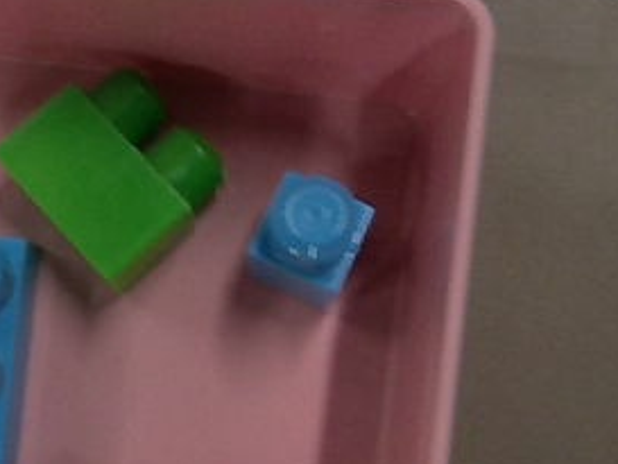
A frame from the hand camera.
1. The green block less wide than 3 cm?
nope
